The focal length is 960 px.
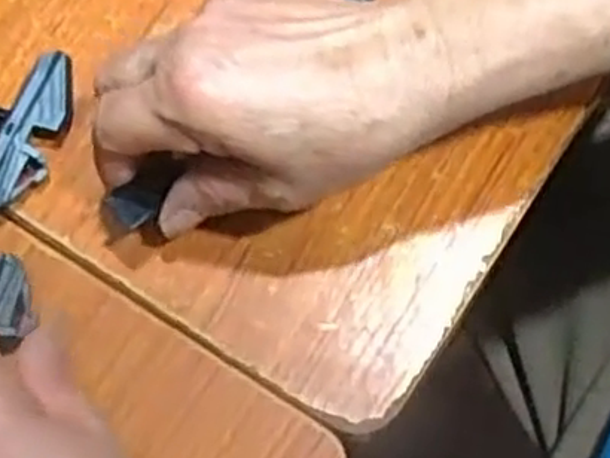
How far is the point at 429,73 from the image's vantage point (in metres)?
0.314

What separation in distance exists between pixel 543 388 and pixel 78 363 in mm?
246

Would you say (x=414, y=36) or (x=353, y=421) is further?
(x=353, y=421)

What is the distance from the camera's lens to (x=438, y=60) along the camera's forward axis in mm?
314

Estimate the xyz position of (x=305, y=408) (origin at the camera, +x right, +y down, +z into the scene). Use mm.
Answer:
(0, 69, 367)

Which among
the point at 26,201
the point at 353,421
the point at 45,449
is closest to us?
the point at 45,449

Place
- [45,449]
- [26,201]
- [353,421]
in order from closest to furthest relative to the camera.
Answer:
1. [45,449]
2. [353,421]
3. [26,201]

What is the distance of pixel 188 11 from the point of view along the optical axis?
1.409ft

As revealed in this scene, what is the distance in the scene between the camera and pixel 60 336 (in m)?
0.388

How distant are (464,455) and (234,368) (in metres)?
0.617

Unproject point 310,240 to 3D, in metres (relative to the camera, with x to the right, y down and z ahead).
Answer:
(0.002, 0.005, 0.385)

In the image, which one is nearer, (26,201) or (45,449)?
(45,449)

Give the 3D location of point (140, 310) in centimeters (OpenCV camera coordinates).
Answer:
(-6.5, 3.2, 38.4)

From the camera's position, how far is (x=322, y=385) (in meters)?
0.368

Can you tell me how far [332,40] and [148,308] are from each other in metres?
0.134

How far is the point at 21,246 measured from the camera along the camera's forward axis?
400 mm

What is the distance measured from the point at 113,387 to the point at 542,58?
0.668 feet

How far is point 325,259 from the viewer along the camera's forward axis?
1.261 ft

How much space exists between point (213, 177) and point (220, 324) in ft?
0.205

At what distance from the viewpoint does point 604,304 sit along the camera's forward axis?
1.575ft

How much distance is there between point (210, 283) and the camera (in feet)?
1.267

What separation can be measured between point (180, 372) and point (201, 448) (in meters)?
0.030
